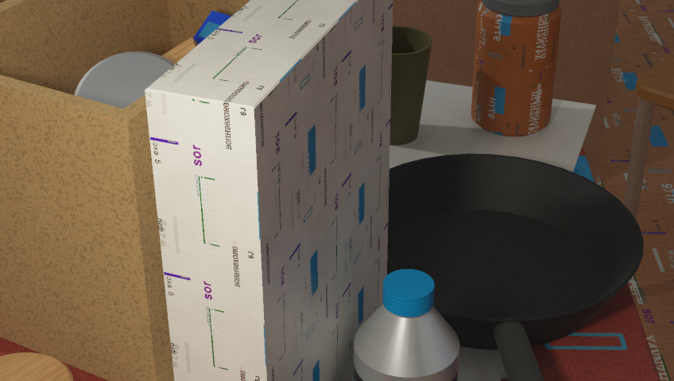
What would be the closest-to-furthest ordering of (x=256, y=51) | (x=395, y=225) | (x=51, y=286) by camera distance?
1. (x=256, y=51)
2. (x=51, y=286)
3. (x=395, y=225)

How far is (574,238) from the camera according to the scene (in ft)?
3.144

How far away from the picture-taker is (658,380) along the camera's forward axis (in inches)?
31.90

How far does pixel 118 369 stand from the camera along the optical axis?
0.800 meters

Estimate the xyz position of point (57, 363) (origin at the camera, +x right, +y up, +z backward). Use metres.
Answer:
(-0.167, -0.103, -0.679)

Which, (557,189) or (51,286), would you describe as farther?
(557,189)

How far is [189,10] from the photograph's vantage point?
99.7 cm

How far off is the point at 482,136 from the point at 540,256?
21.7 centimetres

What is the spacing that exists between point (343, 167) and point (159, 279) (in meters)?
0.184

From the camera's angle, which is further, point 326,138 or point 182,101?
point 326,138

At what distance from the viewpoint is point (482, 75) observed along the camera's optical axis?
3.613ft

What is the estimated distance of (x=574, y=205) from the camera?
96.4 centimetres

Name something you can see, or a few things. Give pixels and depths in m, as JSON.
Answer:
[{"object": "pan", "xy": [510, 248], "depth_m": 0.945}]

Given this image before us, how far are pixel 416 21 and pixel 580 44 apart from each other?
35.1 centimetres

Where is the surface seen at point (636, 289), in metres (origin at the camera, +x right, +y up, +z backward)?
(0.586, -0.194, -2.227)

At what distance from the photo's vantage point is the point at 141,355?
30.67 inches

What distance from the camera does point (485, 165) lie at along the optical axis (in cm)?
99.7

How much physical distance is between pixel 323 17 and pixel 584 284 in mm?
409
